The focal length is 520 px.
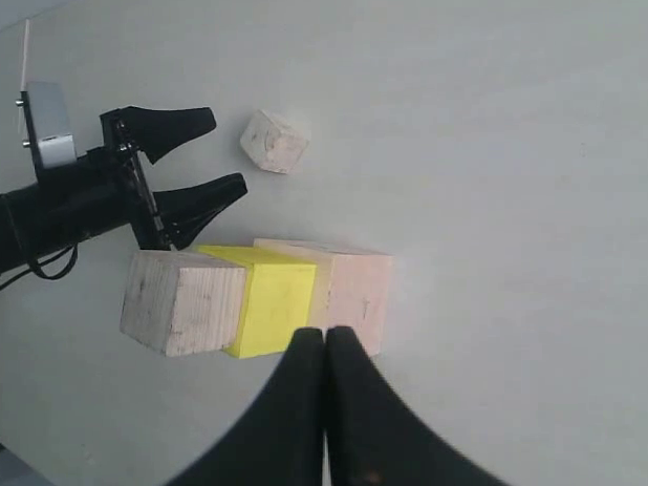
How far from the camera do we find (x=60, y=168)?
35.4 cm

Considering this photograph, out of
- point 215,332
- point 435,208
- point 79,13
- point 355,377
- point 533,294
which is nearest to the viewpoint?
point 355,377

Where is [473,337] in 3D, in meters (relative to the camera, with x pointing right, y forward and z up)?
(0.109, 0.384, -0.069)

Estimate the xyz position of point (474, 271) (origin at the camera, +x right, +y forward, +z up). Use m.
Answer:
(0.111, 0.386, -0.021)

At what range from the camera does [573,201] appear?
13.64 inches

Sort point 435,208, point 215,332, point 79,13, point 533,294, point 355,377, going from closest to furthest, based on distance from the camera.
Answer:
point 355,377, point 215,332, point 533,294, point 435,208, point 79,13

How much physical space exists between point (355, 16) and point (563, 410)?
1.170 ft

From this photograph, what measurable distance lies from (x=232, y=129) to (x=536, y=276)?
13.58 inches

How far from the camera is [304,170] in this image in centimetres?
48.9

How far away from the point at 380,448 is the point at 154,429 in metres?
0.603

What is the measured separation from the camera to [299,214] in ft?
1.611

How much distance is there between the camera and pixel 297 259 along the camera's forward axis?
0.378m

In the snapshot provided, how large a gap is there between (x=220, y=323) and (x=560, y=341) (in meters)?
0.222

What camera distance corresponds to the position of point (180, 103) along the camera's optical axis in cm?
61.1

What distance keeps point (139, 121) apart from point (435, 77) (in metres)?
0.237

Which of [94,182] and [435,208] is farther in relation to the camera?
[435,208]

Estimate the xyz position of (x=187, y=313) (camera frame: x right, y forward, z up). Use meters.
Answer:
(-0.079, 0.299, -0.040)

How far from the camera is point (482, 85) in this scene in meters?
0.387

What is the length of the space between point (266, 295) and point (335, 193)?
0.508 ft

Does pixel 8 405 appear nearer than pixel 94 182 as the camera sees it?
No

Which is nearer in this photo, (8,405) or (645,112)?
(645,112)

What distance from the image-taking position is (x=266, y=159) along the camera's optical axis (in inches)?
18.67

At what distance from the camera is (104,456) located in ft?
2.190
